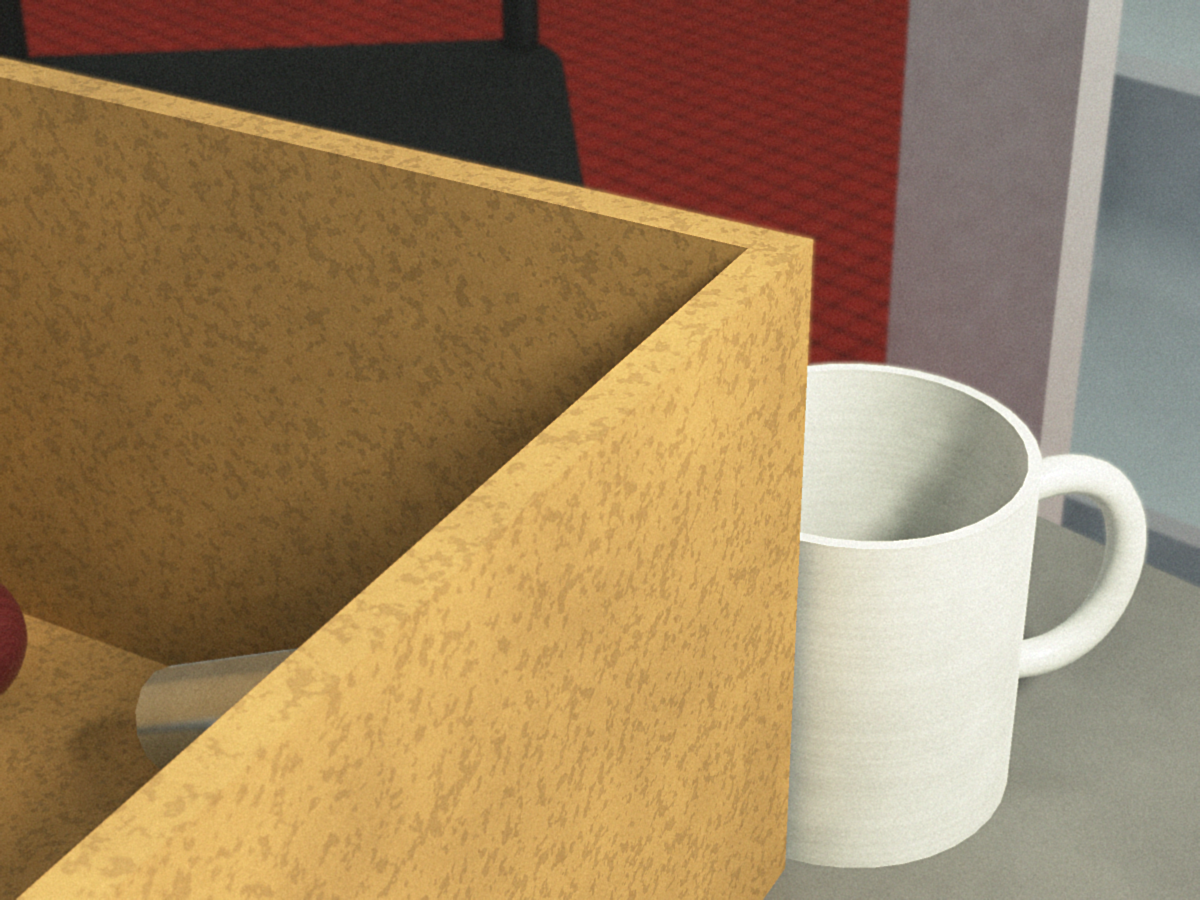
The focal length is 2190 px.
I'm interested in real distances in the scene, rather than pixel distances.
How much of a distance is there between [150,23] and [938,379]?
262.4cm

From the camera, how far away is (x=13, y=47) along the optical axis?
161.2cm

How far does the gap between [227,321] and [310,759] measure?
0.227 m

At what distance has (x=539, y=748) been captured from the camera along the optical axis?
0.391 metres

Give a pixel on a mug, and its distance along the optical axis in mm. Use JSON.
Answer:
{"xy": [924, 608], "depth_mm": 498}

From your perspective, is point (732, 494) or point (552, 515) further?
point (732, 494)

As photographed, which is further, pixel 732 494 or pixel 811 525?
pixel 811 525

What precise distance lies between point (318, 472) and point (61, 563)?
0.108m

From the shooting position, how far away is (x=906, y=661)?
505mm

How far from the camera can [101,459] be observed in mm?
576

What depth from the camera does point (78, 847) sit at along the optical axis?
291 mm

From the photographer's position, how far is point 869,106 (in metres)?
2.737

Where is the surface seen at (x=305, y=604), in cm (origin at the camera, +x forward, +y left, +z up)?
(56.3, 7.6, -4.0)

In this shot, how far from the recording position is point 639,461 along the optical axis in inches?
15.68

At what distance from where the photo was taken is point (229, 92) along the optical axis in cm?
157.8

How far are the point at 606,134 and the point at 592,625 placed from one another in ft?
7.577

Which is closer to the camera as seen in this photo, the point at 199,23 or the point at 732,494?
the point at 732,494

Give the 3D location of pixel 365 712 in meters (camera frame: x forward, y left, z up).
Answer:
(0.332, 0.035, -0.040)
